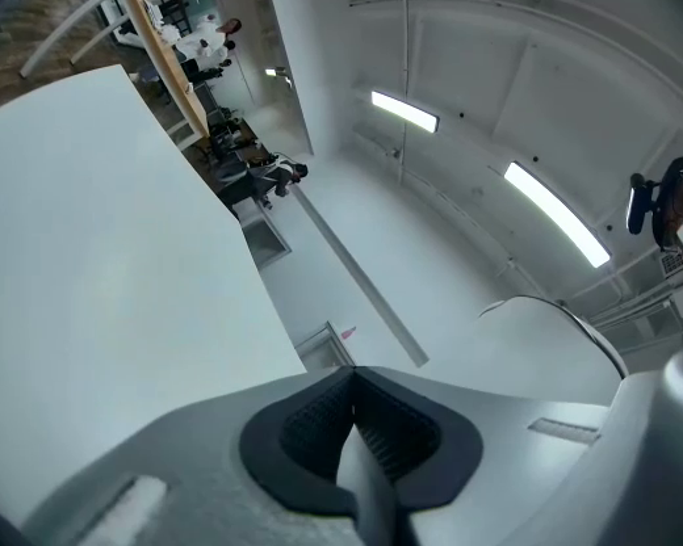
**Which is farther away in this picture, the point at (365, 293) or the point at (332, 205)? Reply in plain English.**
Out of the point at (365, 293) and the point at (332, 205), the one further from the camera is the point at (332, 205).

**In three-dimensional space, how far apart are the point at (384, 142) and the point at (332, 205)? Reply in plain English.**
As the crow flies, the point at (384, 142) to the point at (332, 205) is 1.47 m.

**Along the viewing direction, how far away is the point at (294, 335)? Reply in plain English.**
In this image, the depth of the point at (294, 335) is roughly 2.40 m.

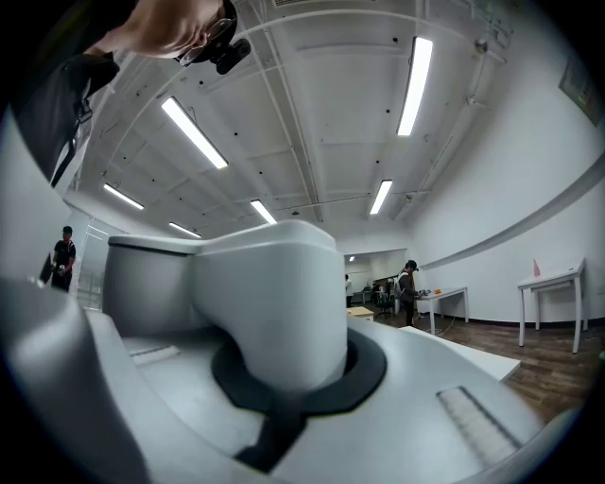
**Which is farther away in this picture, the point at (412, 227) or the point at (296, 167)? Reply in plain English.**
Out of the point at (412, 227) and the point at (296, 167), the one further from the camera is the point at (412, 227).

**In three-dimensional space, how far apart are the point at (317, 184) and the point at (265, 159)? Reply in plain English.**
As the crow flies, the point at (317, 184) to the point at (265, 159) is 1.16 m.

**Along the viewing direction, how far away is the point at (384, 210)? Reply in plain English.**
In this image, the depth of the point at (384, 210) is roughly 3.85 m.

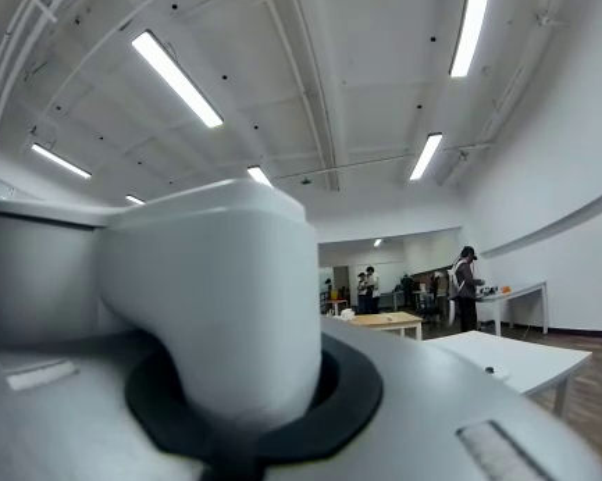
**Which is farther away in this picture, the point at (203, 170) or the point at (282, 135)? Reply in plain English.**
Out of the point at (203, 170) and the point at (282, 135), the one further from the camera is the point at (203, 170).

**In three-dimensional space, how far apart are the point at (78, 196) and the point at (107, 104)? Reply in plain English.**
As the crow flies, the point at (78, 196) to the point at (107, 104) is 2.74 m.

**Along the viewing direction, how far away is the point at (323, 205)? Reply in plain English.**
In this image, the depth of the point at (323, 205) is roughly 4.62 m.

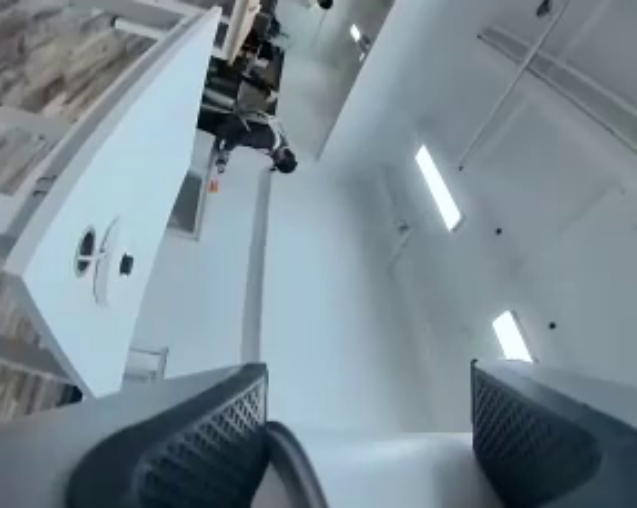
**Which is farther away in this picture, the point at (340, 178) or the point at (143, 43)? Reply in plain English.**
Out of the point at (340, 178) and the point at (143, 43), the one further from the camera is the point at (340, 178).

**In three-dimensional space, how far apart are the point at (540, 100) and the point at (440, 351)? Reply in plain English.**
As the crow flies, the point at (540, 100) to the point at (440, 351) is 2.46 m.

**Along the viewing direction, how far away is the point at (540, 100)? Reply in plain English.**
In this image, the depth of the point at (540, 100) is roughly 2.31 m.

